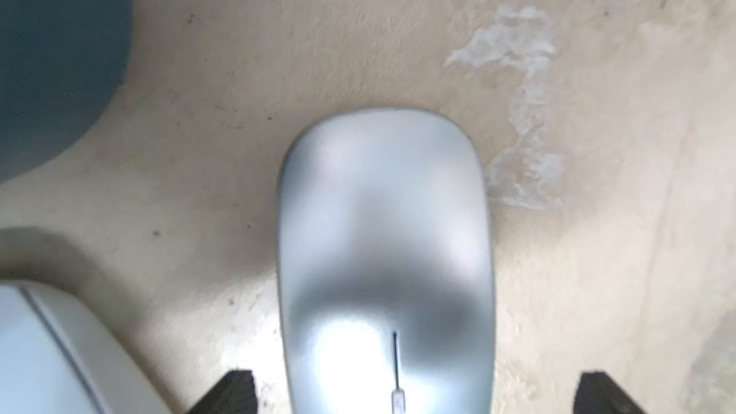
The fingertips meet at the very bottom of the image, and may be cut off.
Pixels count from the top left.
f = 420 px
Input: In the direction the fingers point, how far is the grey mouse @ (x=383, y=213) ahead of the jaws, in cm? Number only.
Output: 2.6
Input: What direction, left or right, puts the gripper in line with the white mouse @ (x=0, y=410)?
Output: left
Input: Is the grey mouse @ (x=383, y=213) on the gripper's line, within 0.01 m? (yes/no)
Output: no
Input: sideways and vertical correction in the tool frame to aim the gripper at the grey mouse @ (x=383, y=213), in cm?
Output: left: 0.9, then up: 2.8
